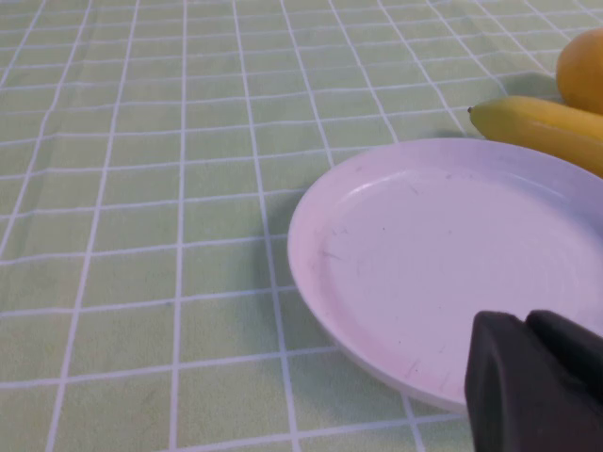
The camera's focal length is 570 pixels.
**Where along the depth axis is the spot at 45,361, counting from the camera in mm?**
257

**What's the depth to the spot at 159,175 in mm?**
360

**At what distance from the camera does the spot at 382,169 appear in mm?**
339

